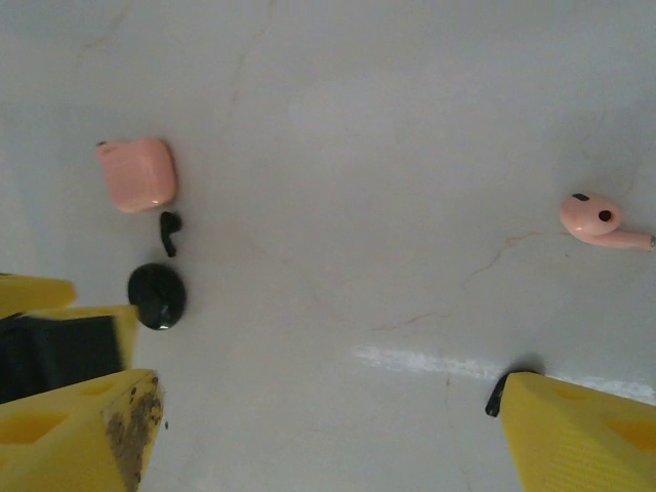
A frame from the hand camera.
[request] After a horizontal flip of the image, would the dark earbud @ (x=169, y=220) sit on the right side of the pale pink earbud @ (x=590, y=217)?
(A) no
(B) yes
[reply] (B) yes
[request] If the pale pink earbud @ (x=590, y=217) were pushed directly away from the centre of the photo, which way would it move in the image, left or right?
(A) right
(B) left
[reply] (A) right
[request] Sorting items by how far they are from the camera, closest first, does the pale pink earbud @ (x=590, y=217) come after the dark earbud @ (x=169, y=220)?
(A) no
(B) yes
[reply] (A) no
